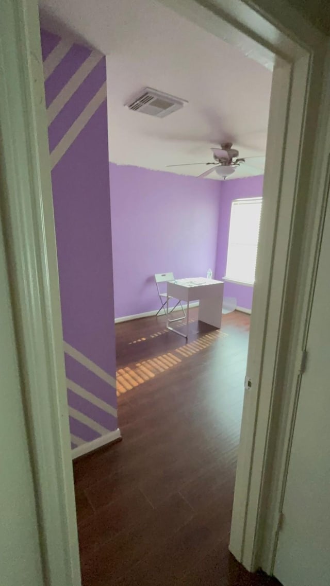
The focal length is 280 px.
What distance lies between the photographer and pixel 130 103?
6.85 feet

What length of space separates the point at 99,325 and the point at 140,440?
3.23 feet

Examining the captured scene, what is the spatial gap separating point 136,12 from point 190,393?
2700 mm

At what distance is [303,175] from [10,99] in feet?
3.02

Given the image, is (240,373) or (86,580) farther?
(240,373)

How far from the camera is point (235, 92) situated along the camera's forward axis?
6.34 ft

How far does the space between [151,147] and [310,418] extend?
124 inches

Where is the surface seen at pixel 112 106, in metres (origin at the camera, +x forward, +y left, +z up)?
(2.15, 0.40, 1.43)

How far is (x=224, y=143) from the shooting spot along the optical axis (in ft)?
9.98

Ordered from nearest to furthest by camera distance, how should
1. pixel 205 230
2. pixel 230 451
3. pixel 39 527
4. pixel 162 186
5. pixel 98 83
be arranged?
pixel 39 527 → pixel 98 83 → pixel 230 451 → pixel 162 186 → pixel 205 230

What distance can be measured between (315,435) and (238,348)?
2.73 m

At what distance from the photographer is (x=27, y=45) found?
1.34 feet

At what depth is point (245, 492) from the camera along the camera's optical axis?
129 cm

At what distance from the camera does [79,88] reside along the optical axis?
5.03 ft

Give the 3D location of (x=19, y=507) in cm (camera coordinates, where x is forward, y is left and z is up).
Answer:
(51, 26, -39)

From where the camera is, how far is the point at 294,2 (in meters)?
0.80

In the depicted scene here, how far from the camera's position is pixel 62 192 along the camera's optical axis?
1.57 m

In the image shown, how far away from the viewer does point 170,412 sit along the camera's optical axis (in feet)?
8.09

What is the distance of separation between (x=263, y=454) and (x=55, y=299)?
1.15 meters

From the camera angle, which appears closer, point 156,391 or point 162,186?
point 156,391

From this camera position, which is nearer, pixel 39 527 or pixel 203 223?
pixel 39 527

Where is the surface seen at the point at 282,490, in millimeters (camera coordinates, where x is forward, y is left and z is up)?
(1220, -511, -857)

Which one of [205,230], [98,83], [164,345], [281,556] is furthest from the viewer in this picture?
[205,230]
